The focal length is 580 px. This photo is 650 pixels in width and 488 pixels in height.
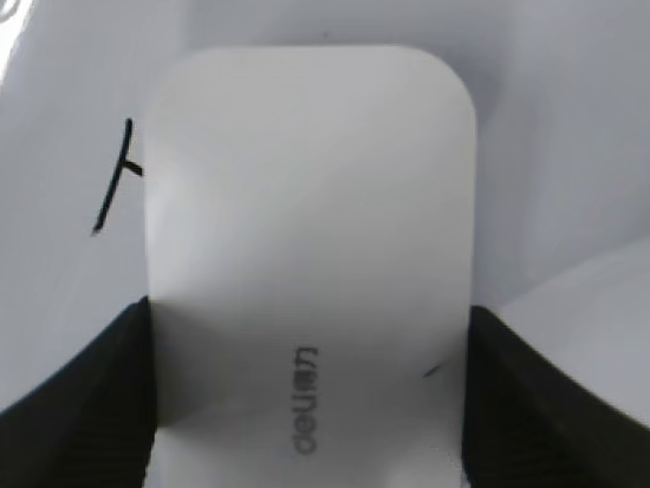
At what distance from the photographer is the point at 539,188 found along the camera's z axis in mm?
130

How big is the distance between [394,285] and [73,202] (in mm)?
82

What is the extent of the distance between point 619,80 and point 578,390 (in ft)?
0.231

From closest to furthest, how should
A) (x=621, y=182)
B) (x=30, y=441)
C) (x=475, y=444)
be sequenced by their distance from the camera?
(x=30, y=441), (x=475, y=444), (x=621, y=182)

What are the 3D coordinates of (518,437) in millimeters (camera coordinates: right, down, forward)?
(27, 27, 85)

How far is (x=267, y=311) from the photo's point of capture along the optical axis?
0.366 ft

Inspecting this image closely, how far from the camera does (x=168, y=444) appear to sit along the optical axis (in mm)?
119

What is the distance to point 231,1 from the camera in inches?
4.80

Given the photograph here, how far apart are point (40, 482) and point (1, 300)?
100mm

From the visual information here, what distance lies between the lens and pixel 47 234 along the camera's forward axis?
0.468ft

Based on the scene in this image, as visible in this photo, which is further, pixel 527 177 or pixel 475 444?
pixel 527 177

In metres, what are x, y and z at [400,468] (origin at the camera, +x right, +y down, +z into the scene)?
(0.015, 0.045, 0.120)

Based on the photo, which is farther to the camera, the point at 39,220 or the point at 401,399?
the point at 39,220

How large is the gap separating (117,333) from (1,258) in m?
0.066

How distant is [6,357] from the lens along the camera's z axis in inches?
6.08

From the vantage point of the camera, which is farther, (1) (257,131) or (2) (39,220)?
(2) (39,220)

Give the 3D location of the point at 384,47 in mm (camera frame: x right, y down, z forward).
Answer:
(11, -35, 104)

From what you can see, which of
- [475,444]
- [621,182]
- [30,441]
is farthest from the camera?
[621,182]

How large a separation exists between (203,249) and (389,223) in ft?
0.116

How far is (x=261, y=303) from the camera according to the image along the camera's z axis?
111 millimetres

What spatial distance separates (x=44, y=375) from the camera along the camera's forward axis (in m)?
0.156

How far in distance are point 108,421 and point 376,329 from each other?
0.049 m

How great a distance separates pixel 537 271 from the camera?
136 mm
